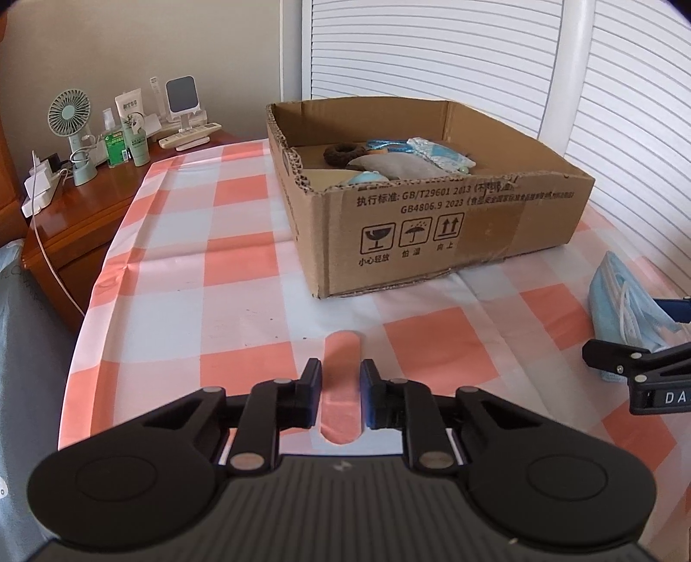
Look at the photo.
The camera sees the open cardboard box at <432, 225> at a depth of 0.184 meters.
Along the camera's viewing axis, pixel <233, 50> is 0.687 meters out.
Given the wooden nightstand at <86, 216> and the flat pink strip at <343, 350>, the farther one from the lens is the wooden nightstand.
